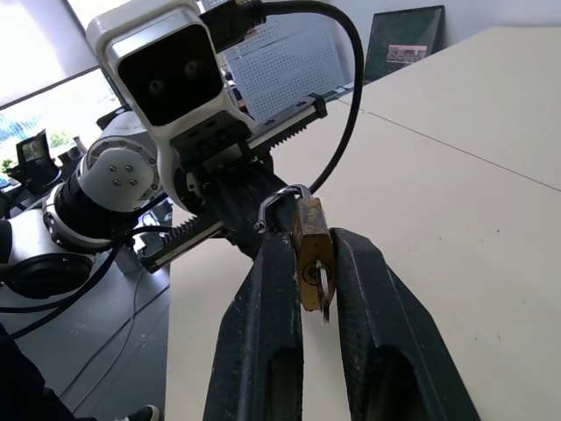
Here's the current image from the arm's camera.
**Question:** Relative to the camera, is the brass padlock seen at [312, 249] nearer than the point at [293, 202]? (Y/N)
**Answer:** Y

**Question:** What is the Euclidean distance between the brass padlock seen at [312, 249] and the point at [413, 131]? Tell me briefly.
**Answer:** 48.0cm or so.

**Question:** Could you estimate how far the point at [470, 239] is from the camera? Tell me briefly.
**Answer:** It's roughly 29.9cm from the lens.

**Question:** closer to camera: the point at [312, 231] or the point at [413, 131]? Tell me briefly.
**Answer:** The point at [312, 231] is the nearer one.

